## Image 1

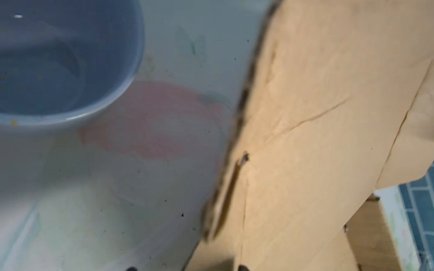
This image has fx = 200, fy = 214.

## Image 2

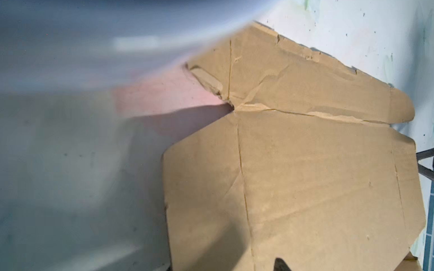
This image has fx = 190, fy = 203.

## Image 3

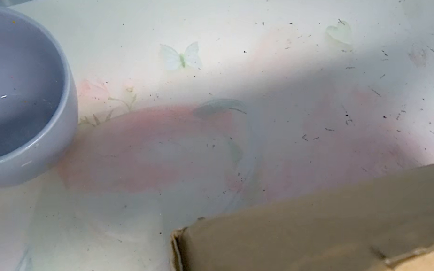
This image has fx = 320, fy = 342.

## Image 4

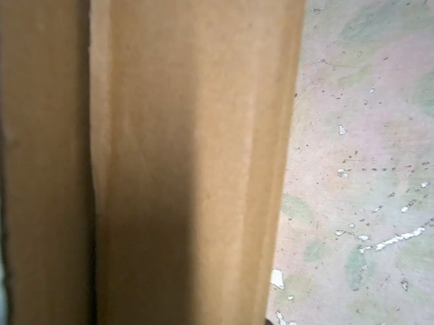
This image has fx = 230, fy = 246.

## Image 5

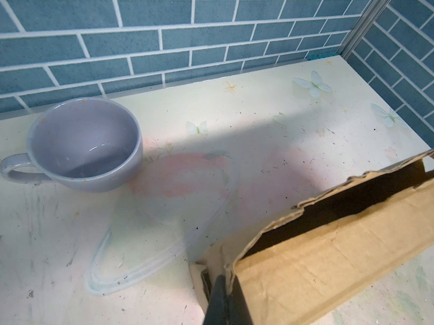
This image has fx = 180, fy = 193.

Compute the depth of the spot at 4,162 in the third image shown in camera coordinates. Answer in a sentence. That's 0.197 m.
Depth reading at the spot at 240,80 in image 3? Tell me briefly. 0.344 m from the camera.
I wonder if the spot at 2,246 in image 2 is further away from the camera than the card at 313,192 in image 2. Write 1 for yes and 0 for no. 0
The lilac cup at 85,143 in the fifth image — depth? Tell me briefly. Looks like 0.293 m.
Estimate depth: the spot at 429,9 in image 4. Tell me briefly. Depth: 0.205 m.
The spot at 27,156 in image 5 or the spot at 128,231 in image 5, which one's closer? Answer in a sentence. I'd say the spot at 27,156 in image 5.
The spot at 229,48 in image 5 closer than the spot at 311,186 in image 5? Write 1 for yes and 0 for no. 0
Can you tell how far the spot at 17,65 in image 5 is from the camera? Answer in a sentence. I'd say 0.306 m.
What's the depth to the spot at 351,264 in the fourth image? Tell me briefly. Depth: 0.203 m.
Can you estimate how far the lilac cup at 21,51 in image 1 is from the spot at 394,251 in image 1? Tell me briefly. Looks like 0.456 m.
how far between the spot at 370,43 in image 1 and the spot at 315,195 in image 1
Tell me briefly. Best guess: 0.081 m.
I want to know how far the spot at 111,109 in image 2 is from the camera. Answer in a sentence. That's 0.088 m.
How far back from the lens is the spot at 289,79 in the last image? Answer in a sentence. It's 0.509 m away.
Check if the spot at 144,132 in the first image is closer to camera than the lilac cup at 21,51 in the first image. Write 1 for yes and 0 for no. 0
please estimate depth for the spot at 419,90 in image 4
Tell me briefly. Around 0.202 m.
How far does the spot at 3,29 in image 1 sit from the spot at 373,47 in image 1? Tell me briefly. Best guess: 0.213 m.
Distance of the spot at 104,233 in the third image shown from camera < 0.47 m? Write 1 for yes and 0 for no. 1
